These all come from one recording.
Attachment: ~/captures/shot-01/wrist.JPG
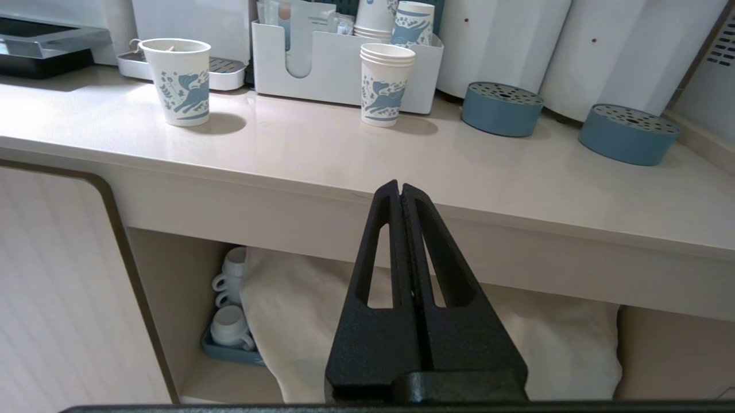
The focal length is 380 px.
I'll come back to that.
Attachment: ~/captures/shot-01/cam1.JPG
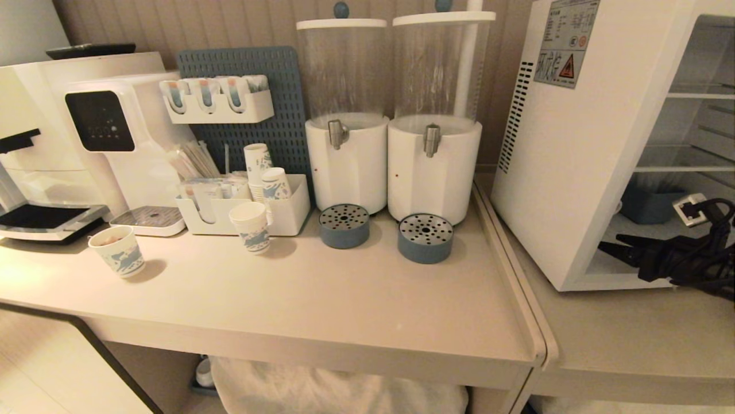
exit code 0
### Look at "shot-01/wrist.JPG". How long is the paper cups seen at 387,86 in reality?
About 113 millimetres, I think.

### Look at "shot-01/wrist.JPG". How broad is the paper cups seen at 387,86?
Best guess: 63 millimetres.

